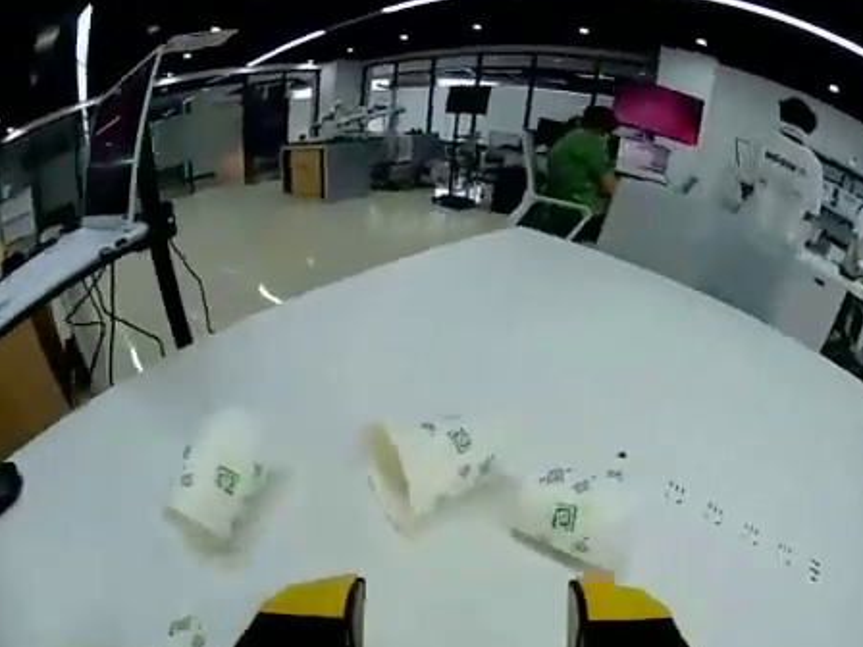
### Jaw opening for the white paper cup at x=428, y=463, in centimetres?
Approximately 5.6 cm

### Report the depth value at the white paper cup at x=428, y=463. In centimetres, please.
Approximately 24.6 cm

